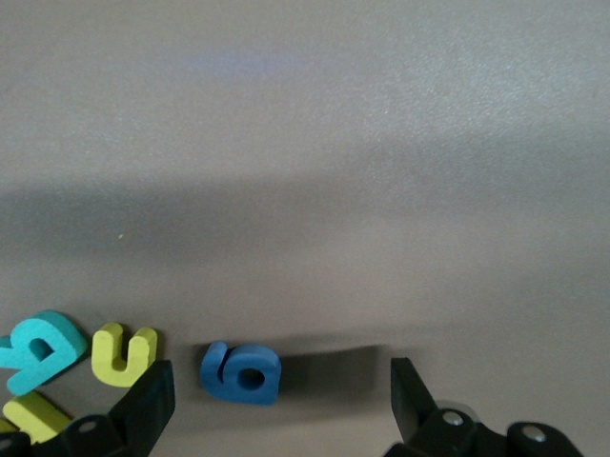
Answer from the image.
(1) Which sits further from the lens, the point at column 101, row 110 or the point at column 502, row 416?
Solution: The point at column 502, row 416 lies farther out.
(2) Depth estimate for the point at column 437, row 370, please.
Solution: 0.157 metres or so.
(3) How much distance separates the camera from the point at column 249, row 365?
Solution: Close to 0.147 metres.
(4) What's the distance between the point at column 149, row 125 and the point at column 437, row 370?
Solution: The distance is about 0.154 metres.
